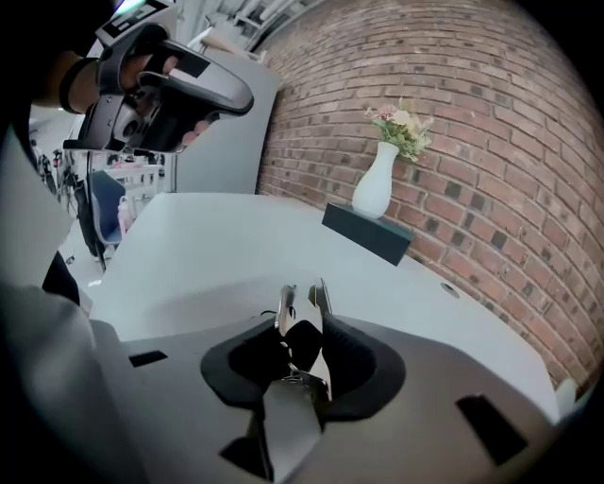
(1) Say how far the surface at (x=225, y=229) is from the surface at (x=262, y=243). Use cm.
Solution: They're about 9.1 cm apart.
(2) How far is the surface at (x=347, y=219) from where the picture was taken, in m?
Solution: Estimated at 0.372 m.
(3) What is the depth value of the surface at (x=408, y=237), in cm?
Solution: About 28.3 cm from the camera.
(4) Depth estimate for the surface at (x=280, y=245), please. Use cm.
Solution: The camera is 26.3 cm from the surface at (x=280, y=245).
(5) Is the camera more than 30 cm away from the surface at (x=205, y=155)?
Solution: yes
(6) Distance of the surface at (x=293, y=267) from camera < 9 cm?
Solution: no
